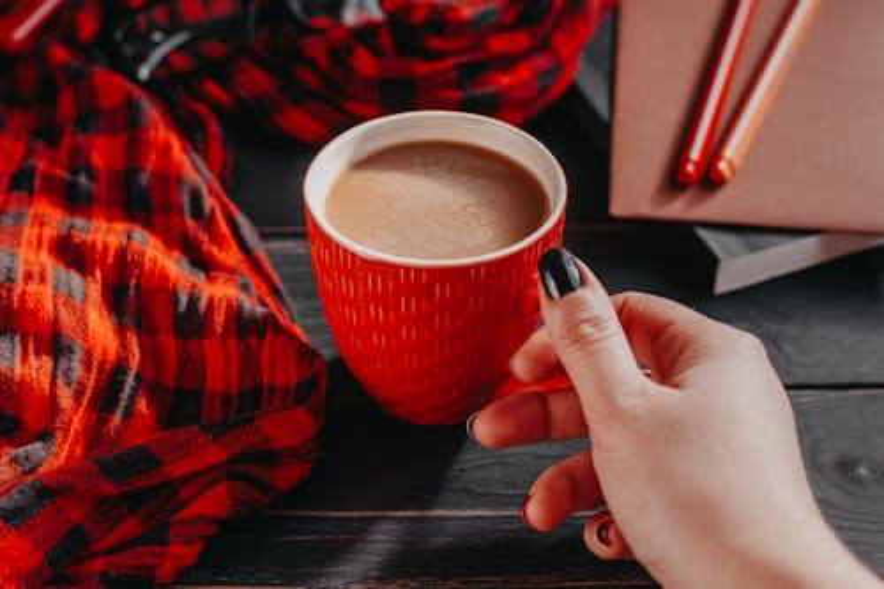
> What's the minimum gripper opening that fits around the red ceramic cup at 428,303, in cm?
7.6
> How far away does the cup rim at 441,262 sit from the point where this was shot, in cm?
50.2
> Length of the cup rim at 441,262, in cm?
9.0
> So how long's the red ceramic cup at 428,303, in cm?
10.8
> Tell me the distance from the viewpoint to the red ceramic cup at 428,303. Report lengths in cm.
51.3
